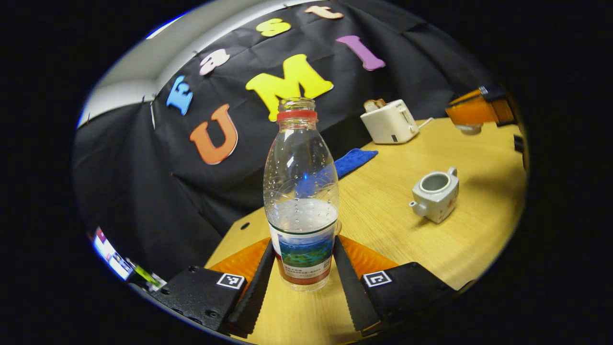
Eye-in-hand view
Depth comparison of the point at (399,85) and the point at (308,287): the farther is the point at (399,85).
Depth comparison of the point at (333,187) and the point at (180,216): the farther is the point at (180,216).
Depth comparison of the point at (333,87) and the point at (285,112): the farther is the point at (333,87).
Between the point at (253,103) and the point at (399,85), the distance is 72.1 cm.
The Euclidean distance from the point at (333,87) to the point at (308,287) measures 75.2 cm.
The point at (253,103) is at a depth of 58.3 cm.
